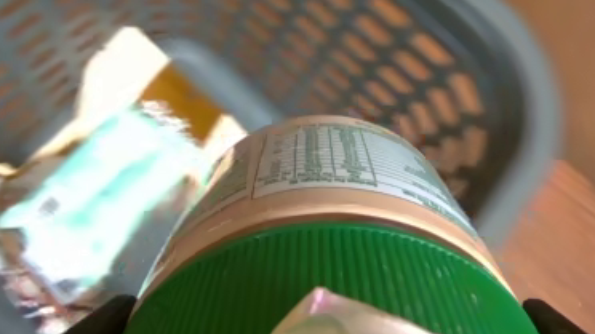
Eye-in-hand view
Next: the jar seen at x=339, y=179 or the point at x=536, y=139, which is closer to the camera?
The jar seen at x=339, y=179
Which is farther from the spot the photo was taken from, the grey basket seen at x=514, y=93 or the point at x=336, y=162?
The grey basket seen at x=514, y=93
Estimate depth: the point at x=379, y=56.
Approximately 337 mm
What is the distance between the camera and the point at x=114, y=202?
Approximately 391 mm
